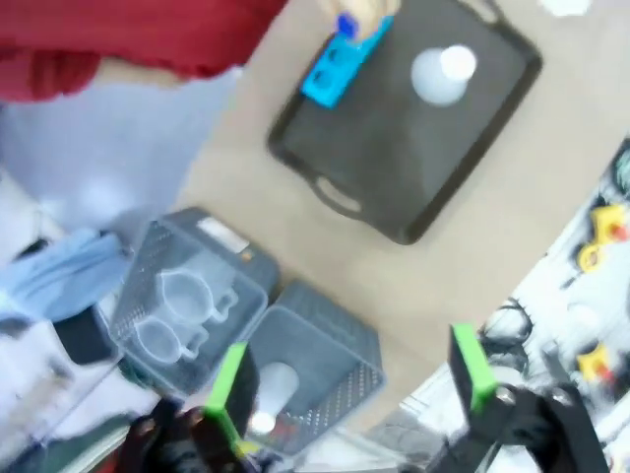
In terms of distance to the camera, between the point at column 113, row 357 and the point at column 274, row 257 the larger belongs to the point at column 113, row 357.
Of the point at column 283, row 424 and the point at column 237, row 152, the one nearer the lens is the point at column 237, row 152.
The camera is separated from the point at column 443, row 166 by 52.8 centimetres.
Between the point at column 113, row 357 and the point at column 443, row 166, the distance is 164.6 centimetres.
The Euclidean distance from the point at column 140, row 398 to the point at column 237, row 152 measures 220.0 centimetres.
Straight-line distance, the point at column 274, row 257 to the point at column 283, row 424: 36.4 centimetres.
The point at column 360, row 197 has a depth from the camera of 56.6 centimetres.
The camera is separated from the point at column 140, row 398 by 206.5 centimetres.
